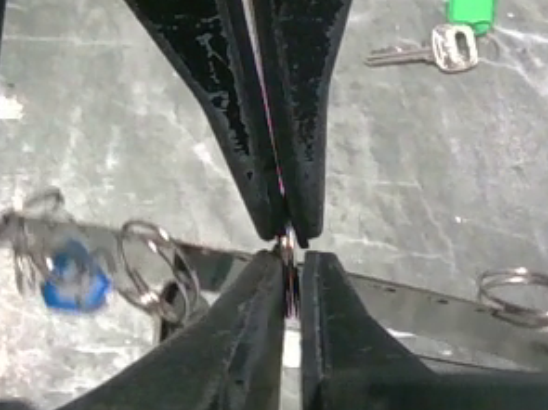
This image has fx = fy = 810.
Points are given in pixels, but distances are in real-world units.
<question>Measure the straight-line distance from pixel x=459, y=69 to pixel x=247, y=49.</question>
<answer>~11.0 inches.</answer>
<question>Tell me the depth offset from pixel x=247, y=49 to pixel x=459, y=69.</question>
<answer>~10.3 inches.</answer>
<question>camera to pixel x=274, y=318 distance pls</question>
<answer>~4.3 inches.</answer>
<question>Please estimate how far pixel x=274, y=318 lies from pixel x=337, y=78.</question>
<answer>~10.9 inches.</answer>
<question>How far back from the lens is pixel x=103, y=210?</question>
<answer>~13.8 inches.</answer>
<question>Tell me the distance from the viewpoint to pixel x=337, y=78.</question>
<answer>~14.7 inches.</answer>
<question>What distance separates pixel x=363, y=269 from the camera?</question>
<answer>~13.5 inches.</answer>
